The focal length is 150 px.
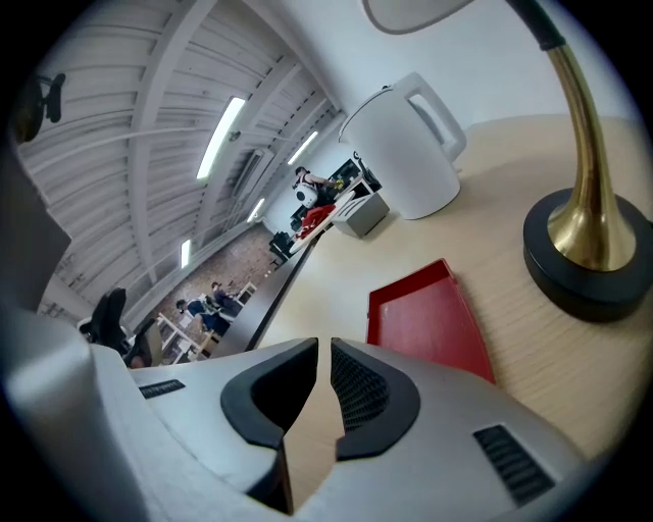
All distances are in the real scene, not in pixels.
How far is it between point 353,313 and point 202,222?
5106 millimetres

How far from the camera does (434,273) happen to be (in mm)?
173

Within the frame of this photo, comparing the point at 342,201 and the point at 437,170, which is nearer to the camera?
the point at 437,170

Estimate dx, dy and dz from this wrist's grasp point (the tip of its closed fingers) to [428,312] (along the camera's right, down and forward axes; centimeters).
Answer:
(12.8, 0.6, 5.1)

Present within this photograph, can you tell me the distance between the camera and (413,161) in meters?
0.22

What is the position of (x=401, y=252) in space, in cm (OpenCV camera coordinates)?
(14.9, -2.0, 28.3)

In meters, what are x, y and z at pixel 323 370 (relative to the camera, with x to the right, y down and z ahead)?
(-0.002, 0.168, 0.210)

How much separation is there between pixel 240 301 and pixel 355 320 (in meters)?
5.86

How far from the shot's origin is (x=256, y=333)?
1.833 ft

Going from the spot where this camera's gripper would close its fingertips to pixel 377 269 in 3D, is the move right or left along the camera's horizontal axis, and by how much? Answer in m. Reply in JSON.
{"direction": "right", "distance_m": 0.112}

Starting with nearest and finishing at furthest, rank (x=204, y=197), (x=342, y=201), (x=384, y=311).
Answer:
(x=384, y=311)
(x=342, y=201)
(x=204, y=197)

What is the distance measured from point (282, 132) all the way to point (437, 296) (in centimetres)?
516.2

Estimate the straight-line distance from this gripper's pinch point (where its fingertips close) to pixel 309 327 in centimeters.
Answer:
24.4

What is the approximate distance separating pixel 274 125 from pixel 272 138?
0.47m

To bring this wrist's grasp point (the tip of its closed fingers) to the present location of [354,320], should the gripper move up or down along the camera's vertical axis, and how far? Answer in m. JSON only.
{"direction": "down", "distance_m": 0.045}

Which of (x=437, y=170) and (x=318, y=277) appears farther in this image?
(x=318, y=277)

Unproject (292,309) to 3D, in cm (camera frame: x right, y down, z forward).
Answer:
(-10.5, 15.0, 47.5)

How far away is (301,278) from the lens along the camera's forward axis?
0.64m

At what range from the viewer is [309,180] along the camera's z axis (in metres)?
2.99

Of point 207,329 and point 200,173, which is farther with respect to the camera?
point 207,329

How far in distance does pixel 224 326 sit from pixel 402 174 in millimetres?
3627

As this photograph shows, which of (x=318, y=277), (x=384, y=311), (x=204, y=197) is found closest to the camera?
(x=384, y=311)

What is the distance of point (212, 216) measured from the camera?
14.190 ft

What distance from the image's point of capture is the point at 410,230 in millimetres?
304

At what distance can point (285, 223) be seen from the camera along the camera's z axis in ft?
19.83

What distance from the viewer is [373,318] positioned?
198 millimetres

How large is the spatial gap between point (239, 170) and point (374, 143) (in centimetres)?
476.5
